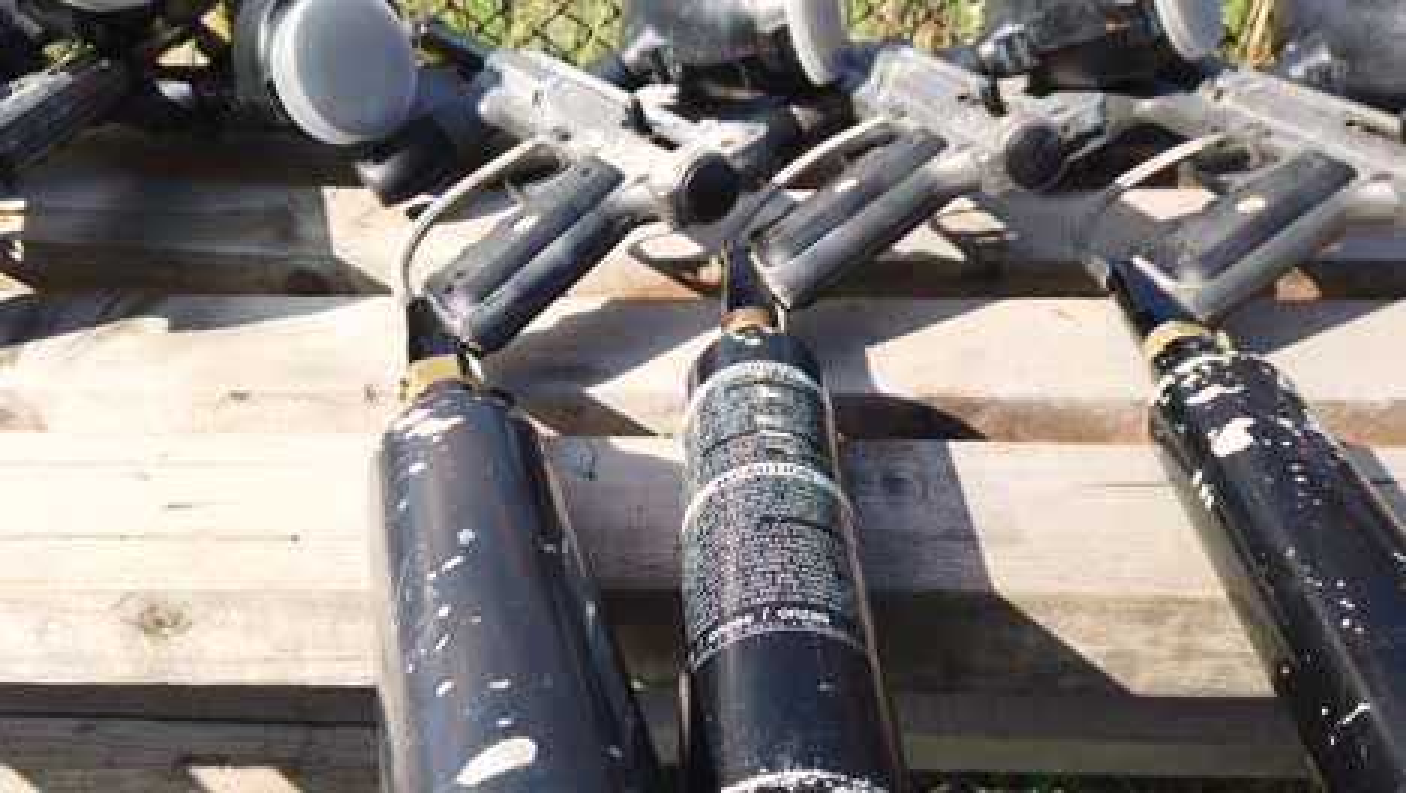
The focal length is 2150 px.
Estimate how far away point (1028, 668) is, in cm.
93.0
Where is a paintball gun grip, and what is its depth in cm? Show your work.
Position in the image: (1251, 235)
Opposite edges: (1164, 289), (1353, 172)
Size in pixels = √((1353 − 1164)² + (289 − 172)²) = 222 px
Physical size ≈ 11.0 cm
Depth = focal length × physical size / size in pixels = 2150 × 11.0 / 222 = 106.5 cm
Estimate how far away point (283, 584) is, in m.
0.919
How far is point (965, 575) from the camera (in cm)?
92.1
